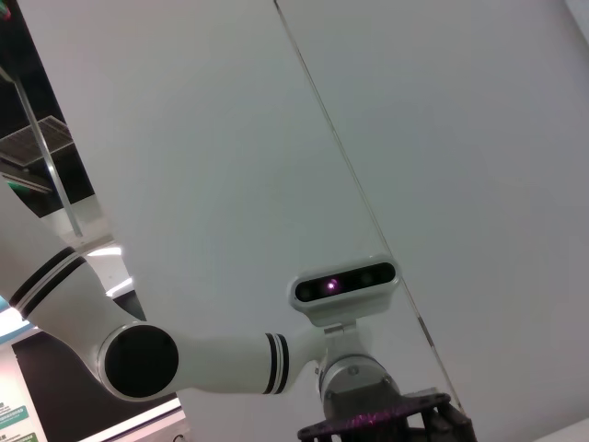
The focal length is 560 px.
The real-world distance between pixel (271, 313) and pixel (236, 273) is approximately 0.082 m.
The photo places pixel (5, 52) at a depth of 3.288 m.
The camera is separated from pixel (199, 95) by 0.883 m.
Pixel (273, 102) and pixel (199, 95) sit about 0.120 m from each other.
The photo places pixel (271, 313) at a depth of 0.832 m.
